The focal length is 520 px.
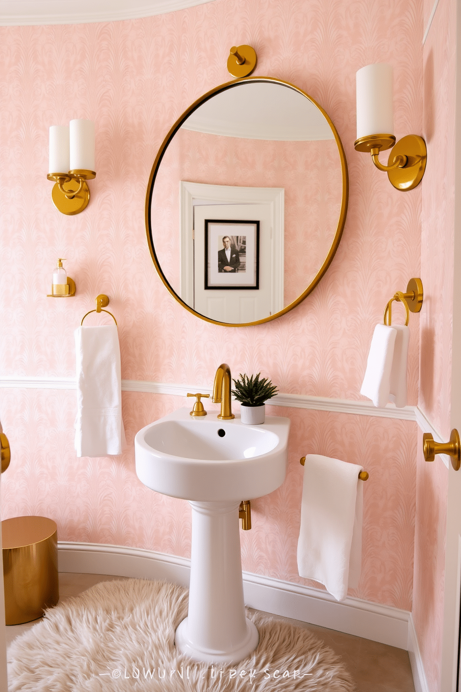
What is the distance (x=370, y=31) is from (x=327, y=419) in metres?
1.33

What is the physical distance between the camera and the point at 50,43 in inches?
87.4

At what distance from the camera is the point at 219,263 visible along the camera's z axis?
6.49 ft

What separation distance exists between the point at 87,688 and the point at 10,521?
32.5 inches

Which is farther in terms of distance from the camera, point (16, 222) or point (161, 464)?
point (16, 222)

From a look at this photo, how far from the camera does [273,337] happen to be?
1986mm

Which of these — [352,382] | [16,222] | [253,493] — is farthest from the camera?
[16,222]

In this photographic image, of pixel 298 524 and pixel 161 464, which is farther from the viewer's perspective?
pixel 298 524

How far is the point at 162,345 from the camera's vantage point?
2.19 meters

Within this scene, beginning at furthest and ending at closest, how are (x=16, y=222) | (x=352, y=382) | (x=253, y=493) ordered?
(x=16, y=222)
(x=352, y=382)
(x=253, y=493)

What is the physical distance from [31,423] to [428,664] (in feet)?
5.98

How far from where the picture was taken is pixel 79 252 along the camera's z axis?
2.27 m

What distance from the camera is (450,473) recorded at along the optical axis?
0.94 metres

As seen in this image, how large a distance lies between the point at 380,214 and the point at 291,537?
4.08 ft

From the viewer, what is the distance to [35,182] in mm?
2289

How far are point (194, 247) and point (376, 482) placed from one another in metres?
1.11

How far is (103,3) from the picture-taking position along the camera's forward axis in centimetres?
209

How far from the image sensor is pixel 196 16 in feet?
6.61

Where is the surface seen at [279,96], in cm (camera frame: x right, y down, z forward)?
(18, -90, 188)

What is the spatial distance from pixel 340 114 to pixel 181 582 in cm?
196

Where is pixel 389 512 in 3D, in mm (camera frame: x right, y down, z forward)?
(562, 588, 1845)

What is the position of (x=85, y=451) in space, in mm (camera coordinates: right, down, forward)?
(-610, 445, 2195)

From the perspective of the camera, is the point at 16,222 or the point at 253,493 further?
the point at 16,222
